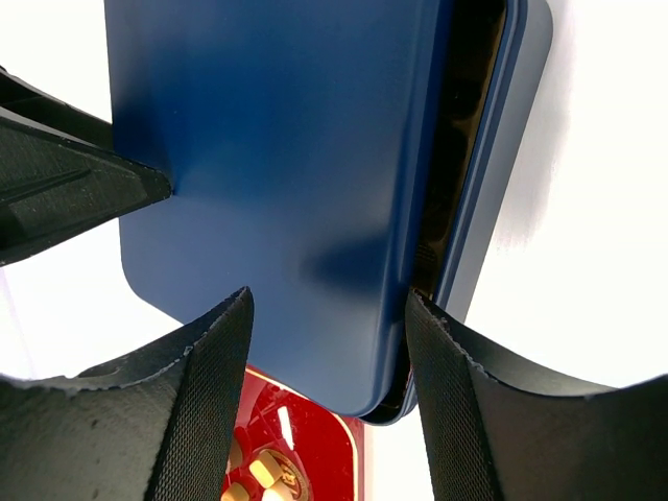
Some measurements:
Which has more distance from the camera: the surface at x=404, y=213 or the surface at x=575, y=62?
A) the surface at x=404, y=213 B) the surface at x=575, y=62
B) the surface at x=575, y=62

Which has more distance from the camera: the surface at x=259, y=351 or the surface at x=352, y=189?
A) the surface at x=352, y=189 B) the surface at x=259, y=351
B) the surface at x=259, y=351

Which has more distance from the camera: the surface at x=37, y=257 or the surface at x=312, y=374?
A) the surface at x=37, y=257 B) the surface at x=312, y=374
A) the surface at x=37, y=257

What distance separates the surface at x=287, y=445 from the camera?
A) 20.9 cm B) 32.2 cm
B) 32.2 cm

